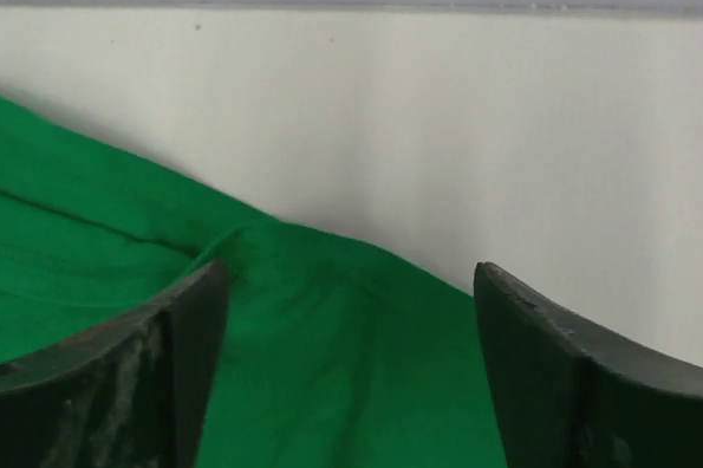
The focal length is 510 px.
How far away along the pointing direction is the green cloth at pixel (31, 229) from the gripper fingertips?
2.4 inches

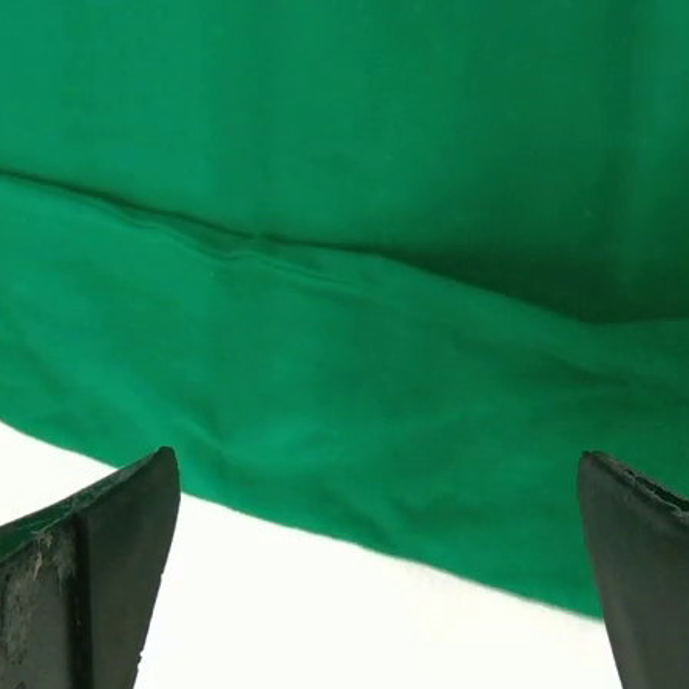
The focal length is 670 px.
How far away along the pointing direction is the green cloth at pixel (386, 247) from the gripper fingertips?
2.9 inches

